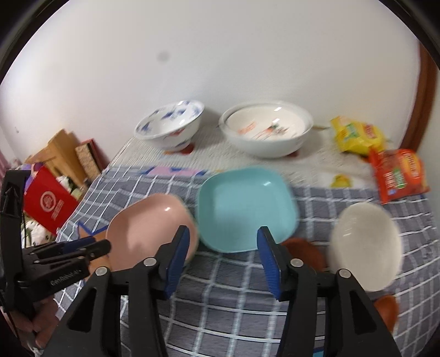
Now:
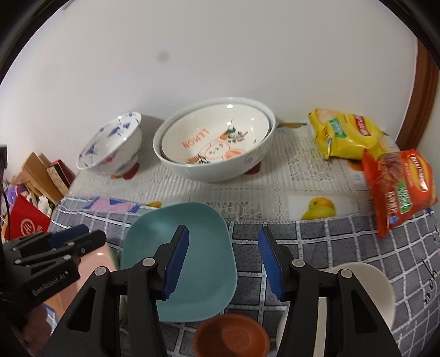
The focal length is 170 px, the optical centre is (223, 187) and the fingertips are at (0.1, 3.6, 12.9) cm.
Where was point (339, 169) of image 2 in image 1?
[353, 159]
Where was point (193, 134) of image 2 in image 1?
[247, 124]
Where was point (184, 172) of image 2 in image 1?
[247, 146]
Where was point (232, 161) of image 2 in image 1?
[283, 142]
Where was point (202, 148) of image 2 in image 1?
[254, 136]
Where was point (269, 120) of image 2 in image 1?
[307, 120]
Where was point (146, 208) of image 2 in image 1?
[213, 172]
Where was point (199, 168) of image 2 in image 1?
[258, 145]
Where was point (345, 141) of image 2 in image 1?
[357, 140]
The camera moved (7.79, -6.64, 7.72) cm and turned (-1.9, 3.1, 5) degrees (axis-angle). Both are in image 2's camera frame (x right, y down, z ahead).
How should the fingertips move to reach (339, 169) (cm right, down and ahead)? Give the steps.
In image 1: (353, 159)
Lens distortion: too large to triangulate
Depth by eye ≈ 23.8 cm
Right of the camera ≈ 19.7 cm
Down from the camera ≈ -3.1 cm
From the fingertips = (right, down, depth) - fingertips = (19.7, -3.1, 23.8) - (0.1, 3.6, 12.9) = (19.6, -6.7, 10.9) cm
Between the fingers? no
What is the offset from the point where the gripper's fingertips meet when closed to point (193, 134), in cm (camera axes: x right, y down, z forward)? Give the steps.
In image 1: (247, 124)
Lens distortion: small
Corrected for the turn = (247, 124) rotated by (1.9, -3.1, -5) degrees = (232, 116)
Shift in x = 232 - 193 = 39 px
Pixels from centre = 232 - 223 = 9 px
Depth = (focal length × move right - pixels from centre × move ahead) / shift = (170 × 7.79 - 9 × 7.72) / 39 = (1324.3 - 69.48) / 39 = 1254.82 / 39 = 32.2 cm
Right of the camera ≈ -6.0 cm
Down from the camera ≈ -10.5 cm
From the fingertips = (right, down, depth) - fingertips = (-6.0, -10.5, 32.2) - (0.1, 3.6, 12.9) = (-6.1, -14.1, 19.3) cm
Between the fingers? no
